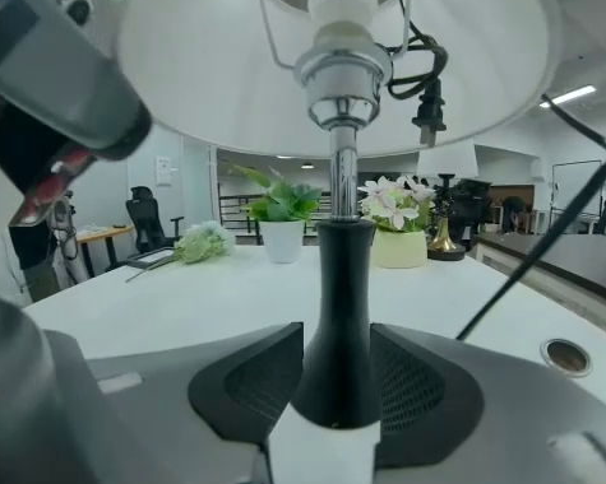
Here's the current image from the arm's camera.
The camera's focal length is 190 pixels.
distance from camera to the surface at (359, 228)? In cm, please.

About 8.3 centimeters.

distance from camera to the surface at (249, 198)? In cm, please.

About 419.0 centimeters.

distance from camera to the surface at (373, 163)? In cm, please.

About 387.1 centimeters.

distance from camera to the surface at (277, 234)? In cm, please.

About 40.9 centimeters.

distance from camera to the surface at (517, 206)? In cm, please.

About 243.6 centimeters.

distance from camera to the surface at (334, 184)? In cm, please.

About 8.8 centimeters.

